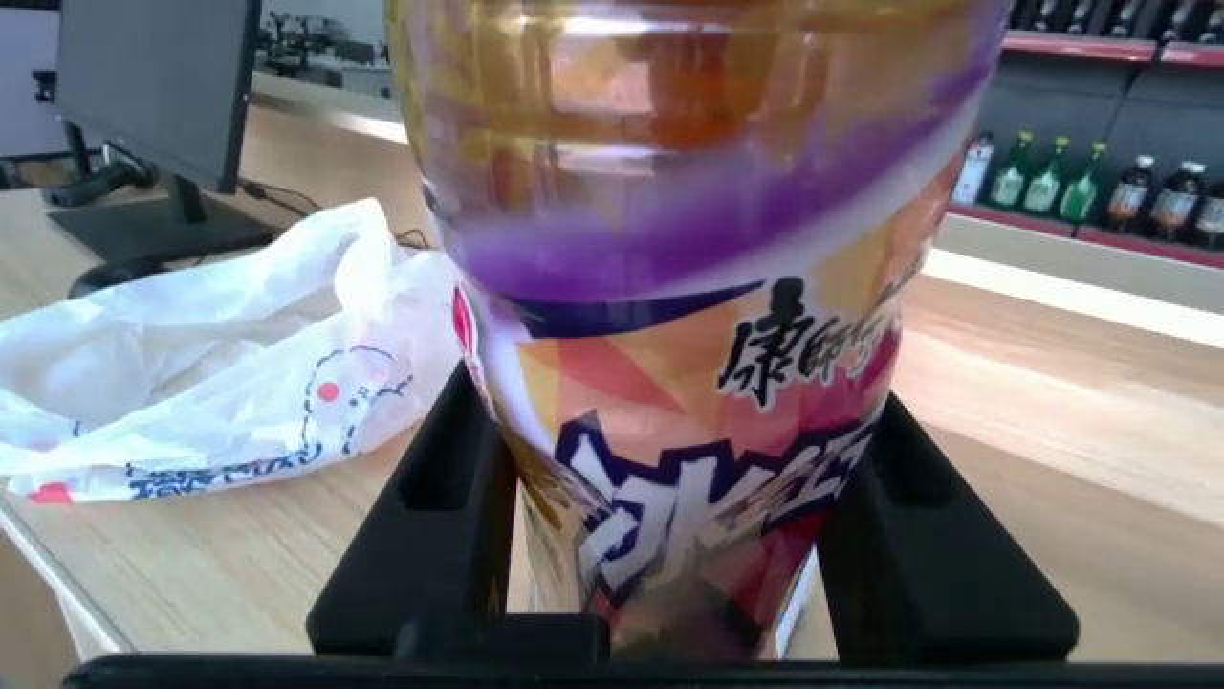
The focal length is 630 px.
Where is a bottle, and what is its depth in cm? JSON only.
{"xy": [1047, 180], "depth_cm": 161.2}
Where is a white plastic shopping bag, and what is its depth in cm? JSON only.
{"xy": [211, 379], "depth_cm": 37.3}
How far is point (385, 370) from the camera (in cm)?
42.0
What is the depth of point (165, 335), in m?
0.50
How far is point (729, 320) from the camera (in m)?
0.07
